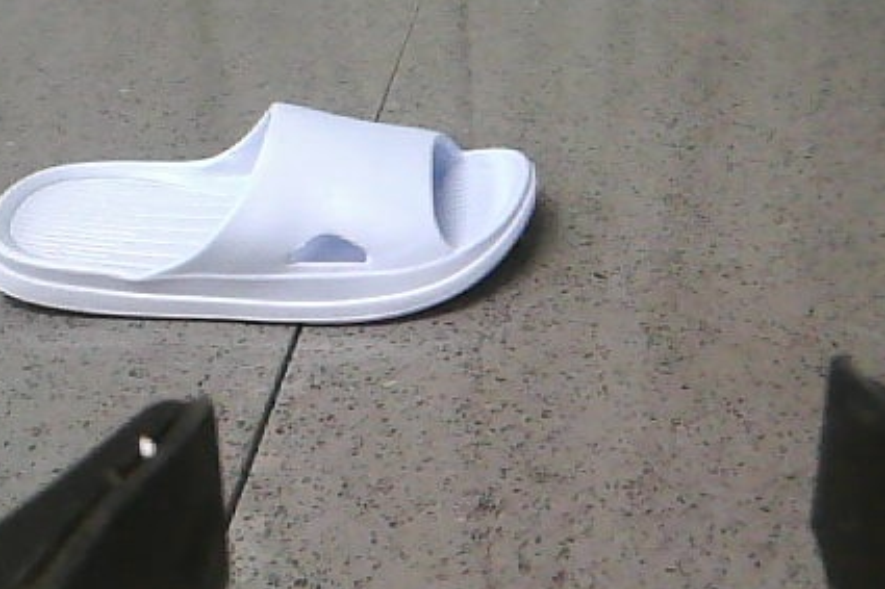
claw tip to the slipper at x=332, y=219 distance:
12.2in.
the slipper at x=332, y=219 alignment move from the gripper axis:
2.8in left, then 3.5in down.
